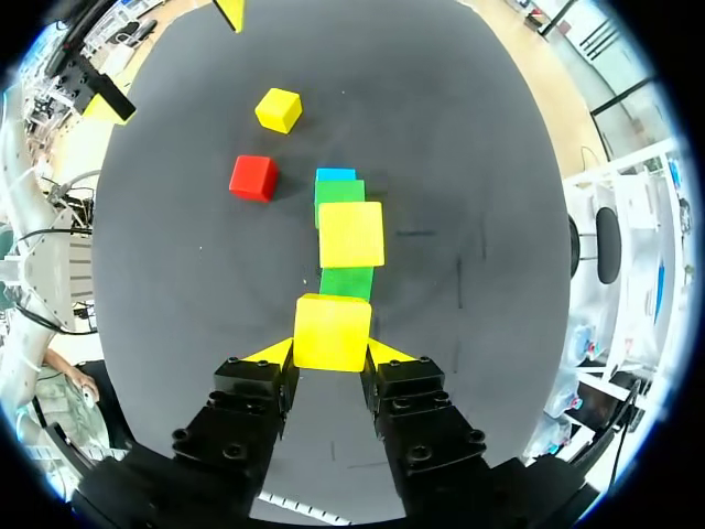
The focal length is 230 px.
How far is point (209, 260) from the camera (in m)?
0.19
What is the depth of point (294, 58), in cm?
19.7
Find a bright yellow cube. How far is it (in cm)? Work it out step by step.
Position in the image: (350, 234)
Edge pixels: (350, 203), (352, 267)
Size in the image = sqrt((352 - 350)^2 + (267 - 203)^2) = 64 px
Physical size: about 3.0 cm
Depth = focal length * physical size / size in the image = 230 * 3.0 / 64 = 10.8 cm
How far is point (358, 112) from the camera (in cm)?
19.7
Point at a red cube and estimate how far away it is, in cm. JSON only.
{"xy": [253, 182], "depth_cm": 16.6}
